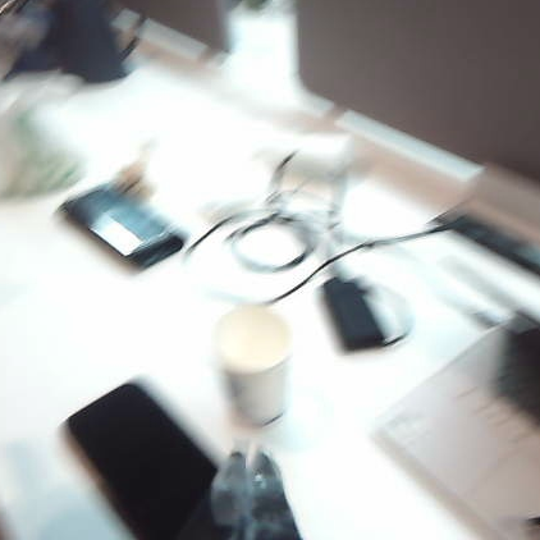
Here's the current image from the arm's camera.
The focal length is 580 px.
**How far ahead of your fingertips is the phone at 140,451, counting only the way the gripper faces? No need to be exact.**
Around 25 centimeters forward.

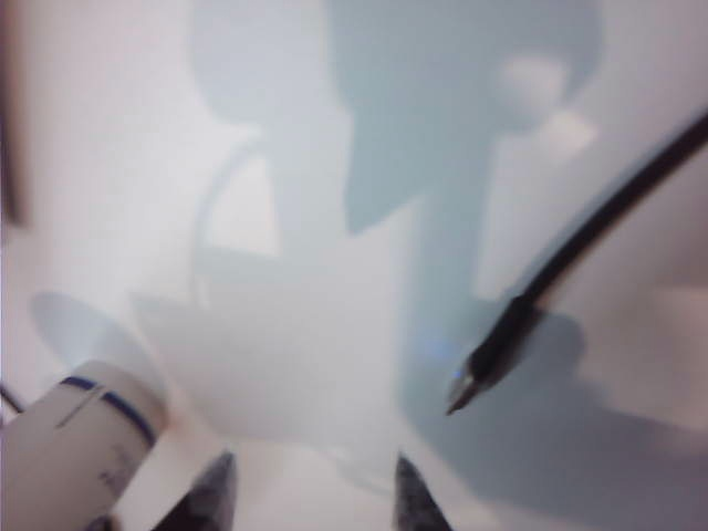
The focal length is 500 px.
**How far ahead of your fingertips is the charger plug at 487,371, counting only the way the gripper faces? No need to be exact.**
Around 4 centimeters forward.

